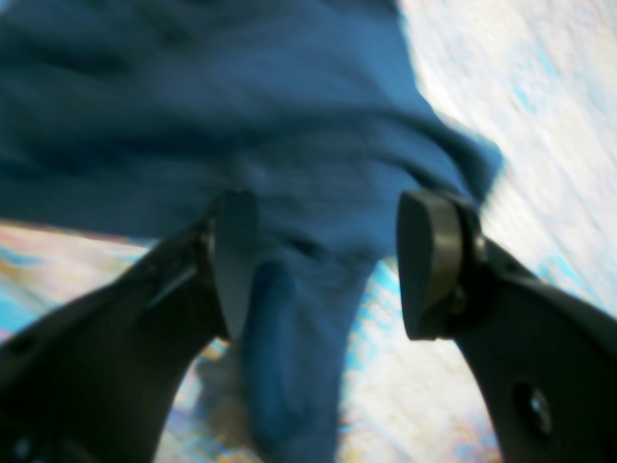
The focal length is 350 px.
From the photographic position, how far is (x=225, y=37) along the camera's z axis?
0.813 ft

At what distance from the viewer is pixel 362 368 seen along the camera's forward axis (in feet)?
0.872

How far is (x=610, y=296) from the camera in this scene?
15.71 inches

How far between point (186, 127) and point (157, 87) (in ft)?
0.093

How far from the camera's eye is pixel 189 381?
0.728ft

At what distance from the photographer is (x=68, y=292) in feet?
0.679

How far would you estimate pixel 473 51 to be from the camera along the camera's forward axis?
35.1 centimetres

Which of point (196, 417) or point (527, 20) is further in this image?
point (527, 20)

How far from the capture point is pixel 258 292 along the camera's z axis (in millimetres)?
245

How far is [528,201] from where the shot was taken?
0.358 meters

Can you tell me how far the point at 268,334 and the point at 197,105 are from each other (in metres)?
0.158

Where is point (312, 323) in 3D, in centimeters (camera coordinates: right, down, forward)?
(0.3, 6.7, 25.5)

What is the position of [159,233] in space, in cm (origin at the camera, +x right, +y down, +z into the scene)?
(-9.3, 0.2, 22.9)

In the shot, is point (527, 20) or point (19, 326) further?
point (527, 20)

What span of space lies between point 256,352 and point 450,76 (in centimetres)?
30.9

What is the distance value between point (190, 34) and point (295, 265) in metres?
0.172

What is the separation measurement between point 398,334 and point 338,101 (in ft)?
0.625

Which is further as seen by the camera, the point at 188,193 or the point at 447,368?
the point at 447,368

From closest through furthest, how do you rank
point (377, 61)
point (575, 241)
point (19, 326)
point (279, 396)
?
1. point (19, 326)
2. point (279, 396)
3. point (377, 61)
4. point (575, 241)

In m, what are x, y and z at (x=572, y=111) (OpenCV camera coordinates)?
(0.333, -0.151, 0.410)

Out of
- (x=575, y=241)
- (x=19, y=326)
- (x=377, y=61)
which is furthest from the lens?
(x=575, y=241)

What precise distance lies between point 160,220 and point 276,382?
0.131 metres

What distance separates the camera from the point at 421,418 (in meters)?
0.277
